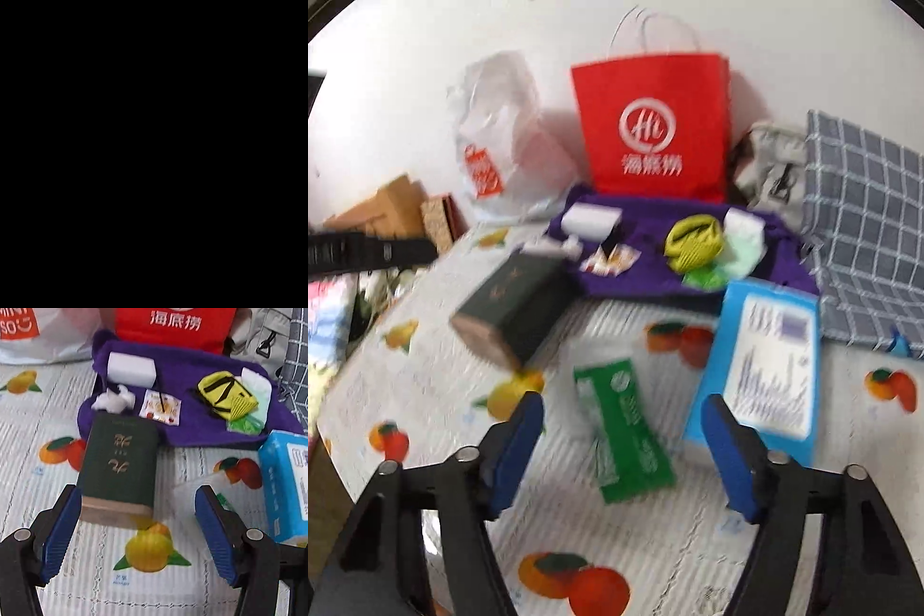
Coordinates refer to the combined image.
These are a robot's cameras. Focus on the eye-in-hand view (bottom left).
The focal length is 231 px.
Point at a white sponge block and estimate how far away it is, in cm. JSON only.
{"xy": [131, 367], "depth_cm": 37.5}
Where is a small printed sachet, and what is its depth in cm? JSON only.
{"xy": [161, 408], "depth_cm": 36.4}
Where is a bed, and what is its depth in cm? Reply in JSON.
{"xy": [0, 433], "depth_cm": 31.2}
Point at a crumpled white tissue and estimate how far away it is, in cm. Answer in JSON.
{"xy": [112, 401], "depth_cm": 30.9}
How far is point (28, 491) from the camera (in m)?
0.265
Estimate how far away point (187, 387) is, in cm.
41.3
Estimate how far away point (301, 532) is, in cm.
20.4
